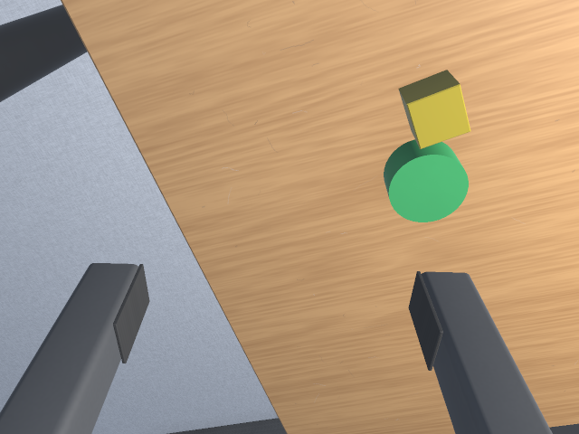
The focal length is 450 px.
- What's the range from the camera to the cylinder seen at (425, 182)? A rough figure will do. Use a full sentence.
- The camera is separated from the cylinder seen at (425, 182) by 29 cm.
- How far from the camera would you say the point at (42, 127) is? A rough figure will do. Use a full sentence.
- The point at (42, 127) is at a depth of 119 cm.
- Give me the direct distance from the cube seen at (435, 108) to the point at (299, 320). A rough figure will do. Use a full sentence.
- The real-world distance between the cube seen at (435, 108) and the point at (299, 320) is approximately 22 cm.
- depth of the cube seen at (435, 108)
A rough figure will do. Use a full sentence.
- The cube seen at (435, 108) has a depth from the camera of 26 cm.
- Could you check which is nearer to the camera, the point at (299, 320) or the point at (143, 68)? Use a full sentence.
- The point at (299, 320) and the point at (143, 68) differ in depth, and the closer of them is the point at (143, 68).
